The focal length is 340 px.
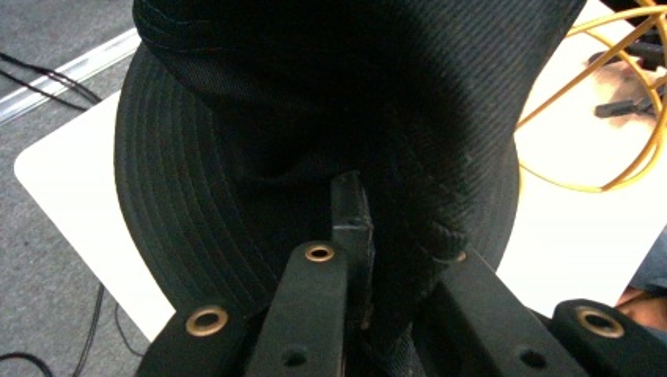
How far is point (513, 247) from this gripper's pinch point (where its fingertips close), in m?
0.37

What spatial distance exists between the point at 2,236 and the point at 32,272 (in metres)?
0.13

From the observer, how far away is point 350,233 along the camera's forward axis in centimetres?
8.5

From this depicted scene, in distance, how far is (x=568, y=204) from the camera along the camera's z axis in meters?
0.43

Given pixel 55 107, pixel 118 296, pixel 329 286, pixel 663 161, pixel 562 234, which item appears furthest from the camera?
pixel 55 107

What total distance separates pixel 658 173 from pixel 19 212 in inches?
54.58

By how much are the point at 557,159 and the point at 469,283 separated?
0.48m

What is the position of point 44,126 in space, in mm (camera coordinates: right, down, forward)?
(-859, -186, 1007)

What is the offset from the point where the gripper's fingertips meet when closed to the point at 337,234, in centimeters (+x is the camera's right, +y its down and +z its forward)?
(-0.9, 1.0, -2.6)

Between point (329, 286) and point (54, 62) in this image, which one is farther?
point (54, 62)

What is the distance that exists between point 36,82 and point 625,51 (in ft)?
4.74

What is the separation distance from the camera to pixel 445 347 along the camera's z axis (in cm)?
6.5

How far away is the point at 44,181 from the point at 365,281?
0.44m

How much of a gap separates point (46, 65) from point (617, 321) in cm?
144.1

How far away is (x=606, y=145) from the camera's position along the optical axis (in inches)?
18.49

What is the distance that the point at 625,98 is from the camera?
0.50 metres

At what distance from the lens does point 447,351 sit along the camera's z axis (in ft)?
0.21

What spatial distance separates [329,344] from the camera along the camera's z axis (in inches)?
2.08

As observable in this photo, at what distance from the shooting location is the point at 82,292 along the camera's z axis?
0.88 meters

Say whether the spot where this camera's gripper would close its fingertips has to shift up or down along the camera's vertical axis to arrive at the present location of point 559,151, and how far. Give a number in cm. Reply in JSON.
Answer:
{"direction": "up", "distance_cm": 5.2}

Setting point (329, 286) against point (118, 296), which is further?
point (118, 296)

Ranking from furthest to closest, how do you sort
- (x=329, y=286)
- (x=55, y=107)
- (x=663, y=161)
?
(x=55, y=107) → (x=663, y=161) → (x=329, y=286)

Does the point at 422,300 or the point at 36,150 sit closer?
the point at 422,300

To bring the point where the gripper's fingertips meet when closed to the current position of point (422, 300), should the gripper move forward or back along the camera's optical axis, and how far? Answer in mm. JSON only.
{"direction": "back", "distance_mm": 40}

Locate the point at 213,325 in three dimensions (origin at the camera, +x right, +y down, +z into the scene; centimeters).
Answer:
(-2.1, 2.4, 5.9)

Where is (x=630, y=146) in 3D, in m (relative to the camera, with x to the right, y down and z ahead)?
(0.414, -0.059, 0.473)

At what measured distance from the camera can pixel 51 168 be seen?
382 millimetres
